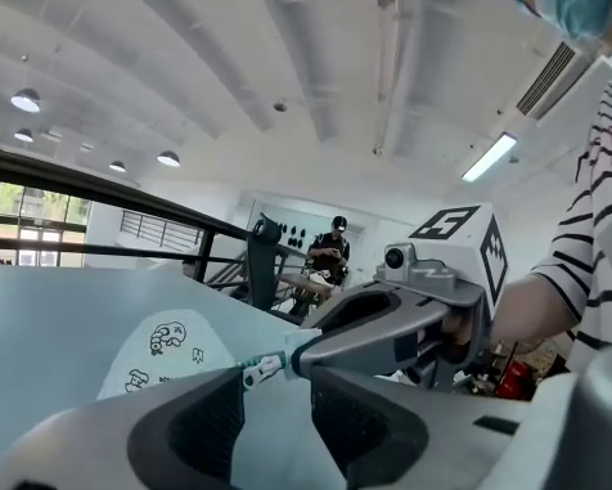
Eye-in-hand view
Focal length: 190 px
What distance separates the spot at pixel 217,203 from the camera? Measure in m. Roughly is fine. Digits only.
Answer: 4.9
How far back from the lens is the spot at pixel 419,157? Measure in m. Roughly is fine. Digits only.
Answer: 3.7
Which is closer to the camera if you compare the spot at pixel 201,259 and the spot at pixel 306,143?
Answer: spot at pixel 201,259
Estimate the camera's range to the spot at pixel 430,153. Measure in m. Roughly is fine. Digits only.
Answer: 3.5
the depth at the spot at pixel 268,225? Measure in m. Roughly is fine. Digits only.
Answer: 1.2
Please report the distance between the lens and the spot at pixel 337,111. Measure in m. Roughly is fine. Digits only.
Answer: 3.4
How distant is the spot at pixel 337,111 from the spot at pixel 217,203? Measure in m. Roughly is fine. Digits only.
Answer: 3.6
